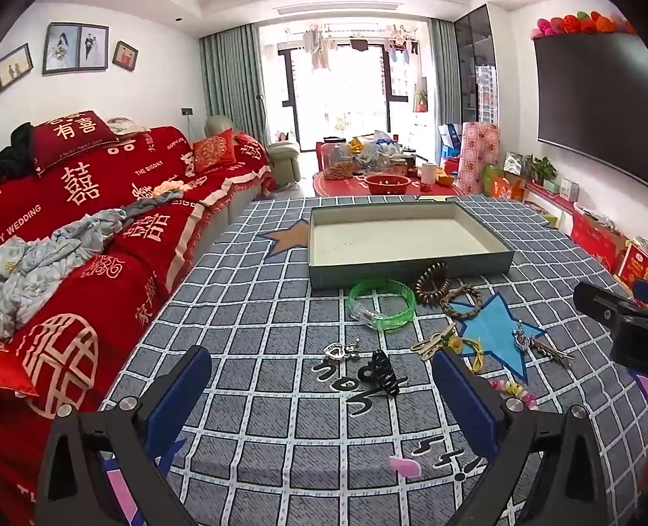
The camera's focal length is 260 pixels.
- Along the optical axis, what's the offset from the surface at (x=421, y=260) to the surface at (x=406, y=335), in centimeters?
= -5.3
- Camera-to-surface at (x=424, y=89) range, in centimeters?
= 351.2
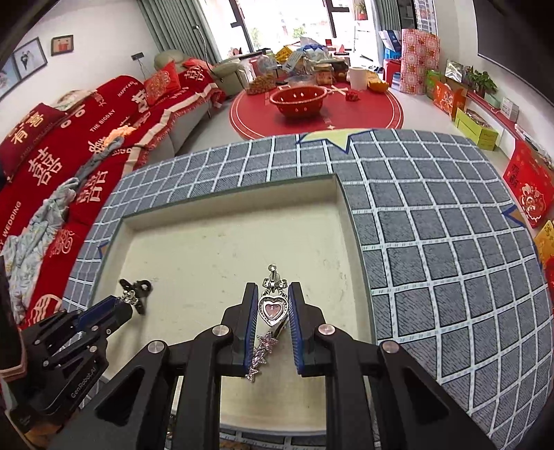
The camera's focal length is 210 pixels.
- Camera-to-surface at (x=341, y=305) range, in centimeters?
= 15.6
